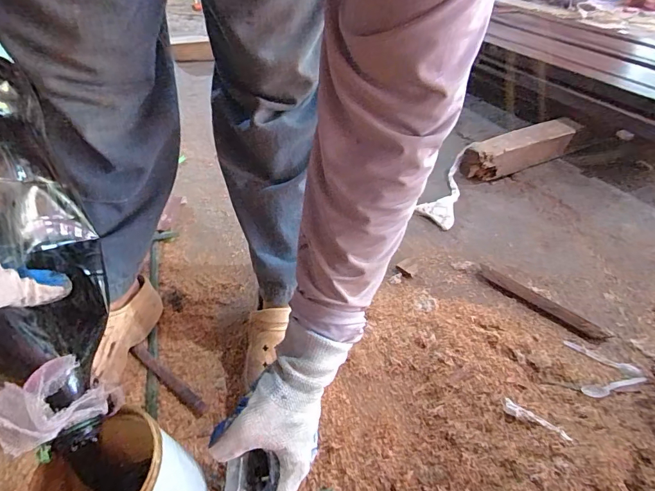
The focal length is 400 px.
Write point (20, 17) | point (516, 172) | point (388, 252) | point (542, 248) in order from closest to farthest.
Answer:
point (388, 252) → point (20, 17) → point (542, 248) → point (516, 172)

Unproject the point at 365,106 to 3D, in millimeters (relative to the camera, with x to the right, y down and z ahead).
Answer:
(24, -89, 259)

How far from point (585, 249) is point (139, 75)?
1.008 meters

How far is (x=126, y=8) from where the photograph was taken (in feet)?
1.450

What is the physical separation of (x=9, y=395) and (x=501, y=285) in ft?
2.706

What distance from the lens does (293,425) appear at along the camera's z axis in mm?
312

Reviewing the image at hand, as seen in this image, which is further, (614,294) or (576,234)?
(576,234)

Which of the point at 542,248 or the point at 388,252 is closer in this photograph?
the point at 388,252

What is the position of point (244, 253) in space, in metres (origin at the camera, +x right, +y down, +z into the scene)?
(-0.180, 0.018, 0.875)

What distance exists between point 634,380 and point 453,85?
2.349 feet

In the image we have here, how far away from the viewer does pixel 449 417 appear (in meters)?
0.604

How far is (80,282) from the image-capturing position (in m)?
0.302

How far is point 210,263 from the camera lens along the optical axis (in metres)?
0.850

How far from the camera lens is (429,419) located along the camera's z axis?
60.5 centimetres

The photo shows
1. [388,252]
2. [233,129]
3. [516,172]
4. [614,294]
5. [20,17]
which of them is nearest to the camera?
[388,252]

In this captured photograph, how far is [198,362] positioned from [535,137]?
1.110m

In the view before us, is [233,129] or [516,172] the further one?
[516,172]

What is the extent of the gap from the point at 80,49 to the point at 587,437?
0.816 m

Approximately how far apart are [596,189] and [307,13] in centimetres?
109.0

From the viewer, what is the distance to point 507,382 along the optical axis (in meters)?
0.643

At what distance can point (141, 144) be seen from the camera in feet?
1.793

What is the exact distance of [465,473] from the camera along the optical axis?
53.3cm

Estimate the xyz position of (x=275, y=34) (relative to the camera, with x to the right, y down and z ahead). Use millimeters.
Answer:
(-59, -237, 459)
